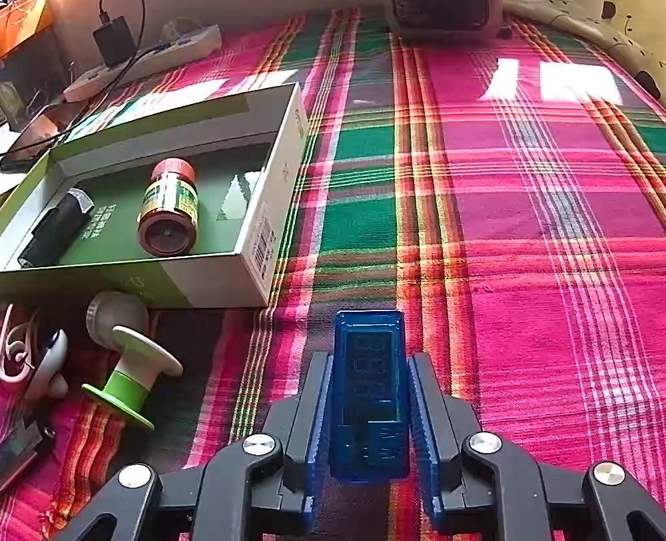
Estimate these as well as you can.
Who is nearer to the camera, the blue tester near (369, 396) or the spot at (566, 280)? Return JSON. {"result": "blue tester near (369, 396)"}
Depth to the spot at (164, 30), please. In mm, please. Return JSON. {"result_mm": 470}
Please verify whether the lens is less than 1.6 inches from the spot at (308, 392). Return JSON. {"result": false}
